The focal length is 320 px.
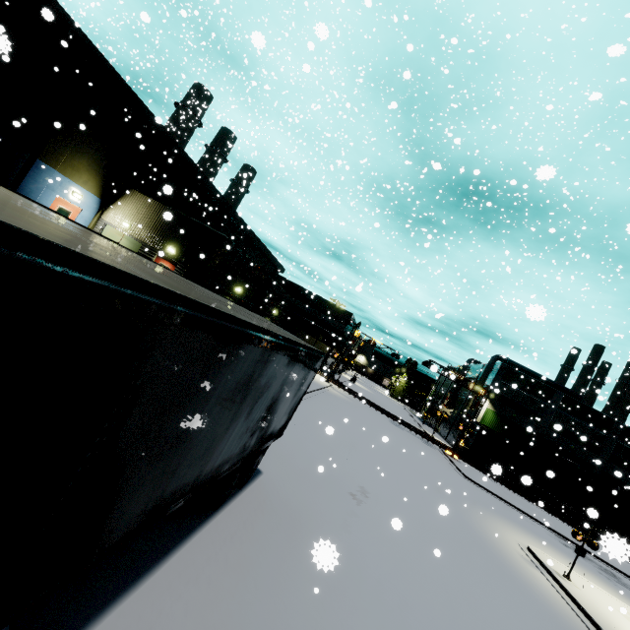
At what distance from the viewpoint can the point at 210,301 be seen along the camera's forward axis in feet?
12.4

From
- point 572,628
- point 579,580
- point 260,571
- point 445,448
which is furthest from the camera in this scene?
point 445,448

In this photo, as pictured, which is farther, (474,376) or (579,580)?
(474,376)

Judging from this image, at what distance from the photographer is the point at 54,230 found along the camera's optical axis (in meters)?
2.09

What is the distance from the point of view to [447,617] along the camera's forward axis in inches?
300

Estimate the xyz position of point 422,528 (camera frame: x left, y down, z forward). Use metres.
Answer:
(-4.16, 8.23, 12.16)

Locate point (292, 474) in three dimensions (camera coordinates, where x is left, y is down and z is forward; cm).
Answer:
(73, 530, 1045)

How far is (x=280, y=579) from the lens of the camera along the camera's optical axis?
19.5ft

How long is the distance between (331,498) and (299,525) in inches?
104

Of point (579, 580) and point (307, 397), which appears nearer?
point (579, 580)

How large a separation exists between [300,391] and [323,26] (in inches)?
298

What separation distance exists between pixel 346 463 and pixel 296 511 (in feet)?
22.0

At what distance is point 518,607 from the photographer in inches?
400

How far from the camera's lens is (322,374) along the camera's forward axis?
4547 centimetres

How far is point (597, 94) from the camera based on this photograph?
340 cm

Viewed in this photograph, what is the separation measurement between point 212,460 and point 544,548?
25152 millimetres

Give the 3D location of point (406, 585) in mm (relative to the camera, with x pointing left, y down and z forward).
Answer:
(-2303, 6836, 7969)

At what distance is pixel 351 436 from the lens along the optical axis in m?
20.3

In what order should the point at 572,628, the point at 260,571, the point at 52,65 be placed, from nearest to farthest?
the point at 260,571
the point at 572,628
the point at 52,65

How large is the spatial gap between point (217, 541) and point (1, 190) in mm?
6344

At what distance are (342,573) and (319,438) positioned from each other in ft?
29.5

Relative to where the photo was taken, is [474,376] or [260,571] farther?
[474,376]

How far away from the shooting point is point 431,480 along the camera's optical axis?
2067 cm
